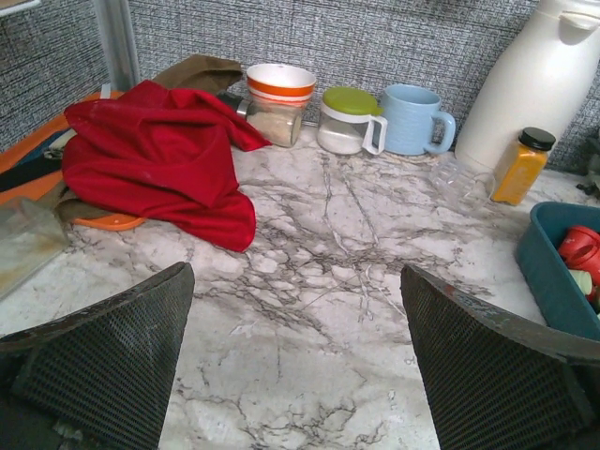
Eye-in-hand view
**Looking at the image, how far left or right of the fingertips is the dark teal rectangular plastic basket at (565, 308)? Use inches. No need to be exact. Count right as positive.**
+10

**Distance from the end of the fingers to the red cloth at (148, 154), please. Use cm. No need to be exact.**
34

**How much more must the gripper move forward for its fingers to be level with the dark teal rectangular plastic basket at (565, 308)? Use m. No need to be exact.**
0.08

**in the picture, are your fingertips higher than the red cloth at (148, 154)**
no

